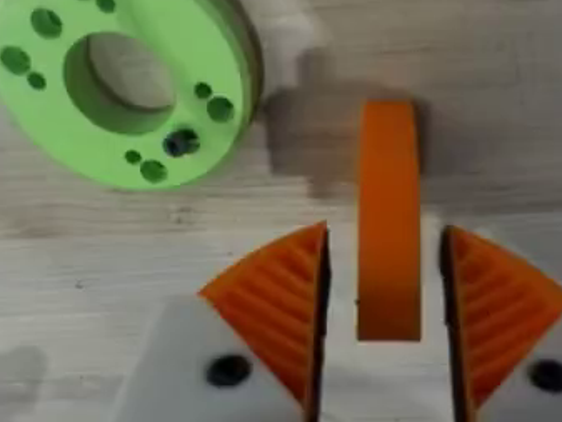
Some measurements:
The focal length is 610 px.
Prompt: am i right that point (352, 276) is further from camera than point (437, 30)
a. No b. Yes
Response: b. Yes

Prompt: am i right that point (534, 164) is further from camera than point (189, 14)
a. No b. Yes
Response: b. Yes

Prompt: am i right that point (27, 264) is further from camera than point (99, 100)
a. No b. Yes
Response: b. Yes

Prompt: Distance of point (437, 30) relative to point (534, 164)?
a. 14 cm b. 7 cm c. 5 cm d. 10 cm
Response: b. 7 cm

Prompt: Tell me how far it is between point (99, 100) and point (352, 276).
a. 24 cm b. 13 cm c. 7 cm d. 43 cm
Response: b. 13 cm

